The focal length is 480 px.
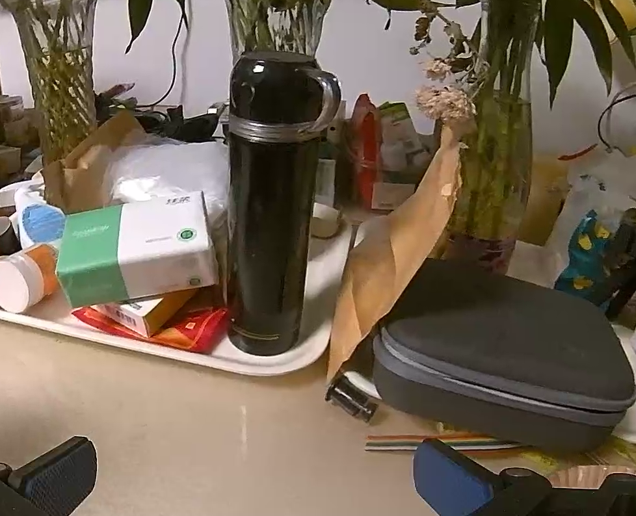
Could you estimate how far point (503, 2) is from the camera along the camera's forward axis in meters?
0.386

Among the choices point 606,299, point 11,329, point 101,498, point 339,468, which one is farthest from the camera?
point 606,299

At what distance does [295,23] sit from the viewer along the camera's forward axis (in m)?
0.389

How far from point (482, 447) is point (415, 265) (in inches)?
5.80

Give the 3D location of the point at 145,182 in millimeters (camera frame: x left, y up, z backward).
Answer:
(176, 81, -482)

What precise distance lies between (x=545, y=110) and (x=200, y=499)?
88.9 centimetres

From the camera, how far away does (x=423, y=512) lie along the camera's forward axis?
295 mm

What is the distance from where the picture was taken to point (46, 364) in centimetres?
36.7

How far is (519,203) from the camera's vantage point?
481 mm

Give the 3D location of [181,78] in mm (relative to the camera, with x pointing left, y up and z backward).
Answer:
(288, 405, -1004)

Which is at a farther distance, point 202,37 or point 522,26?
point 202,37

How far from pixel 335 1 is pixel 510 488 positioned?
0.954 m

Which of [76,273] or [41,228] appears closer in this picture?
[76,273]

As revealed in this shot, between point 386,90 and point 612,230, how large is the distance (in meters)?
0.578

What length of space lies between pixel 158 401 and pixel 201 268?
0.370 ft

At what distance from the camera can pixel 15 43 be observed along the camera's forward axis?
993 mm

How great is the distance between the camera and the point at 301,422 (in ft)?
1.158

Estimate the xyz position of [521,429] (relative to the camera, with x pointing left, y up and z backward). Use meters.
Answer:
(-0.147, -0.115, -0.309)

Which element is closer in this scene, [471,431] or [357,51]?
[471,431]

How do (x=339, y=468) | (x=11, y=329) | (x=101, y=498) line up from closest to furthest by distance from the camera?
(x=101, y=498) → (x=339, y=468) → (x=11, y=329)

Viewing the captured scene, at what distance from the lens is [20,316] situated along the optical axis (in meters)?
0.386

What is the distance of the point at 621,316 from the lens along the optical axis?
0.486 meters

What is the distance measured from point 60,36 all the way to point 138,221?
25.7 cm
